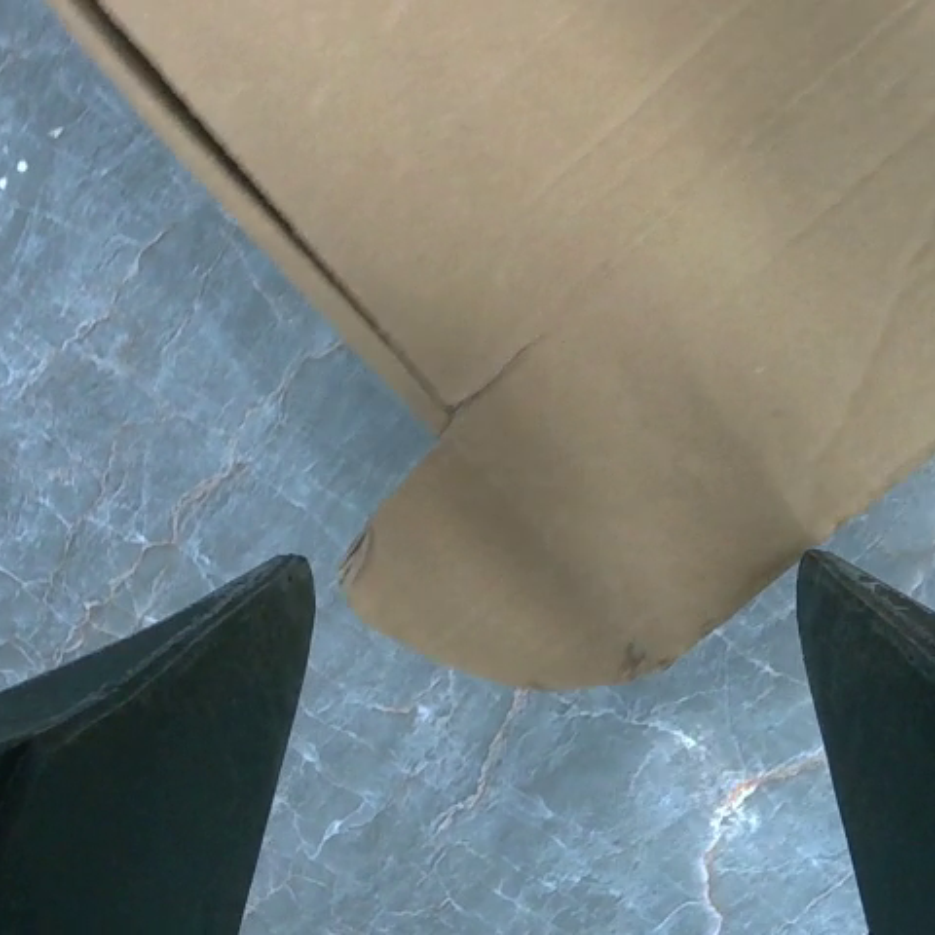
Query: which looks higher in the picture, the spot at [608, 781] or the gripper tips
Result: the gripper tips
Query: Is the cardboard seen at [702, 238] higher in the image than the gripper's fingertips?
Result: yes
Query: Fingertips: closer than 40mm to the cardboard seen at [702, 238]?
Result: no
